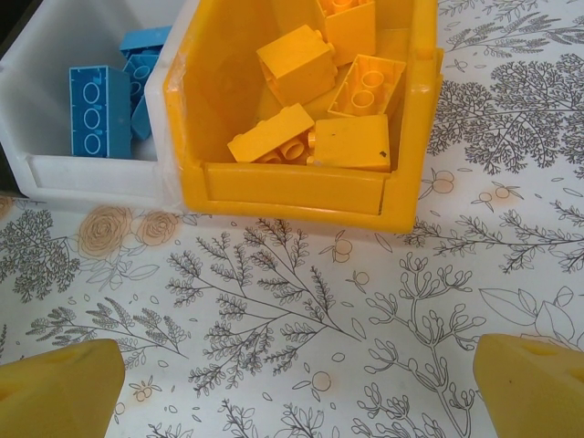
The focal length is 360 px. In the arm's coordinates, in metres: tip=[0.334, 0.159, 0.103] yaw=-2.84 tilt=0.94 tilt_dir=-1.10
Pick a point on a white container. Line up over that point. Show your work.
White container: pixel (67, 34)
Where the gripper would land: (340, 377)
Error right in the image ≈ -0.157 m
Error up in the image ≈ 0.209 m
Image right, in the arm's axes = (cos(yaw), sin(yaw)) = (cos(-2.84), sin(-2.84)) = (-0.955, -0.297)
Image up, in the arm's axes = (-sin(yaw), cos(yaw)) = (0.297, -0.955)
Move = error right × image right + error up × image up = -0.157 × (-0.955, -0.297) + 0.209 × (0.297, -0.955) = (0.212, -0.153) m
Goal = tip + move = (0.334, 0.159) + (0.212, -0.153) = (0.546, 0.006) m
Distance to move = √(0.212² + (-0.153)²) = 0.261 m
Already lined up (within 0.02 m)? 0.261 ≥ 0.02, so no
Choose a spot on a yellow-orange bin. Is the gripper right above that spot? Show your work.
Yellow-orange bin: pixel (217, 95)
Where the gripper would land: (340, 377)
Error right in the image ≈ -0.051 m
Error up in the image ≈ 0.140 m
Image right, in the arm's axes = (cos(yaw), sin(yaw)) = (cos(-2.84), sin(-2.84)) = (-0.955, -0.297)
Image up, in the arm's axes = (-sin(yaw), cos(yaw)) = (0.297, -0.955)
Move = error right × image right + error up × image up = -0.051 × (-0.955, -0.297) + 0.140 × (0.297, -0.955) = (0.090, -0.119) m
Goal = tip + move = (0.334, 0.159) + (0.090, -0.119) = (0.424, 0.040) m
Distance to move = √(0.090² + (-0.119)²) = 0.149 m
Lined up (within 0.02 m)? 0.149 ≥ 0.02, so no
